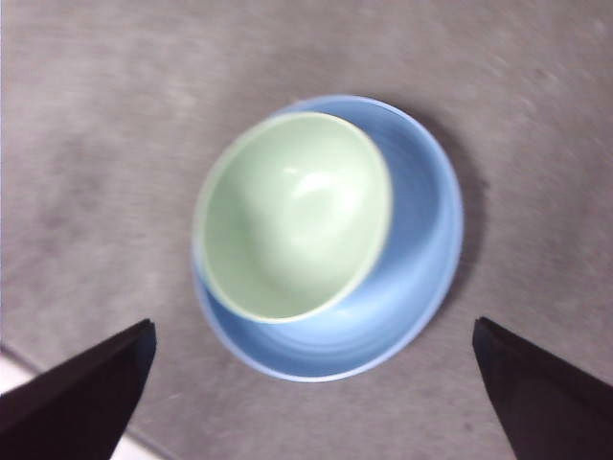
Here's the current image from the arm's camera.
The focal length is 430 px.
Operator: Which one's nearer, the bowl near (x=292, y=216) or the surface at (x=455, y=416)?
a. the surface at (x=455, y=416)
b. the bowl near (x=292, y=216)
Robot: a. the surface at (x=455, y=416)
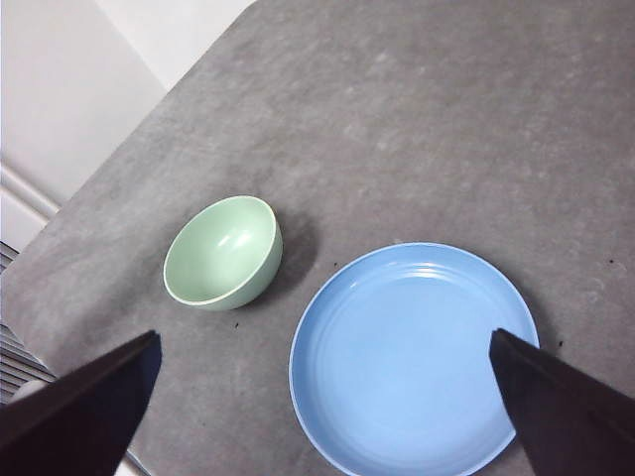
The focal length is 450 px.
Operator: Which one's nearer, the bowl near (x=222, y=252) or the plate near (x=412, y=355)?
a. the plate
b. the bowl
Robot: a. the plate
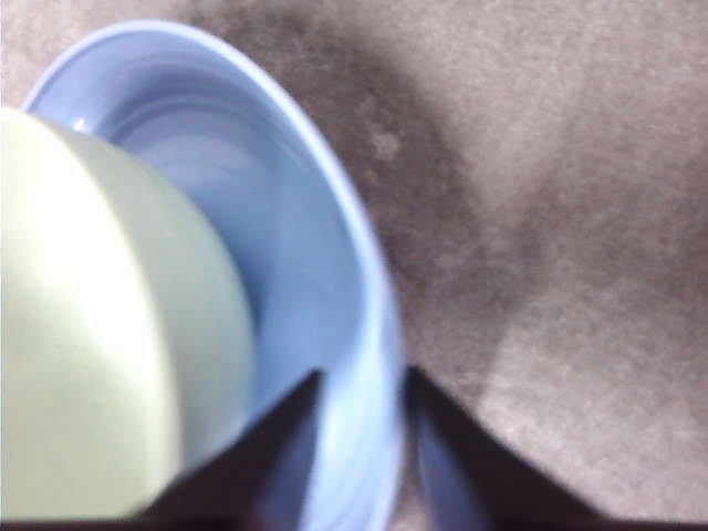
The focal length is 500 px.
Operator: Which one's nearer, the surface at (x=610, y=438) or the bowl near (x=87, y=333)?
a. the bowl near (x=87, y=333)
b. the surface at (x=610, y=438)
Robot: b. the surface at (x=610, y=438)
